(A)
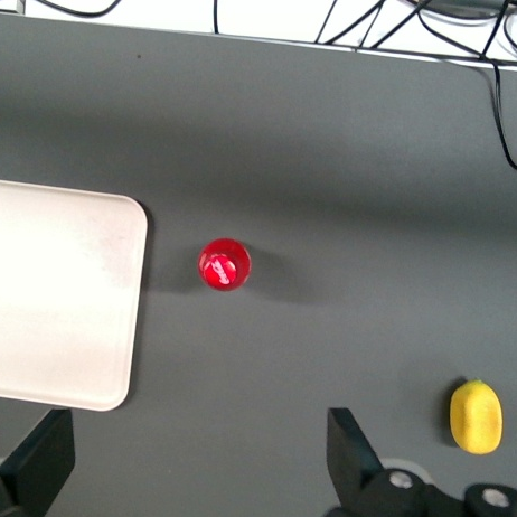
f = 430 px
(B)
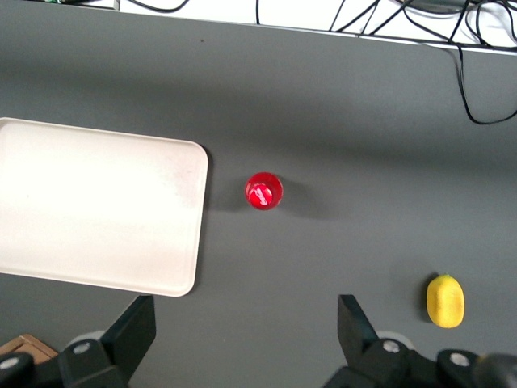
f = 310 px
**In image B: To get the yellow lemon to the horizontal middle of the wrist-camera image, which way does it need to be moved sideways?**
Left.

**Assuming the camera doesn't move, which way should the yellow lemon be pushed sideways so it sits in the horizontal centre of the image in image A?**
Left.

